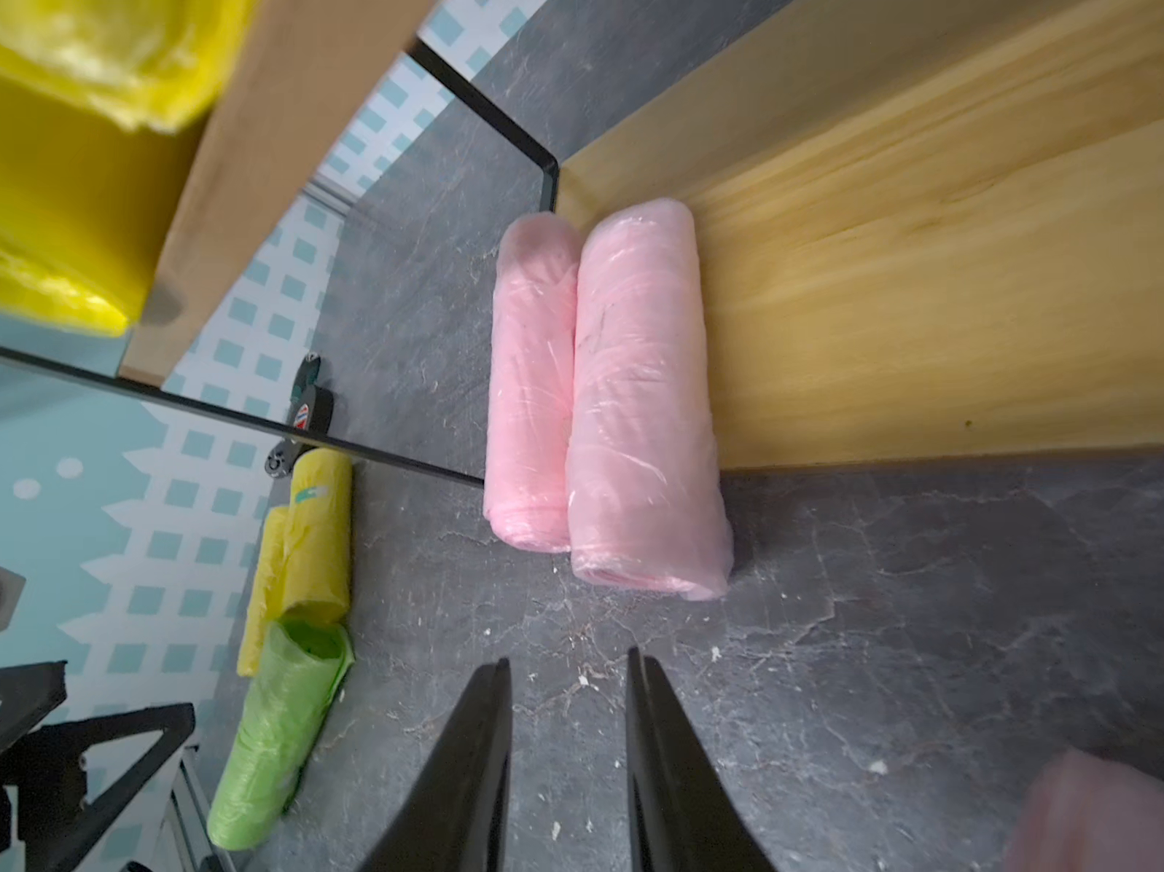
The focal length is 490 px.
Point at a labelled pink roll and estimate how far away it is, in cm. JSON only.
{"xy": [649, 526], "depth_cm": 14.1}
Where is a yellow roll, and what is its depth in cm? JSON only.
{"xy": [318, 520], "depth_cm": 40.0}
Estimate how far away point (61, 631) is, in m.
0.531
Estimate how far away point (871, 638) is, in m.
0.144
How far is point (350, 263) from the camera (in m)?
0.663
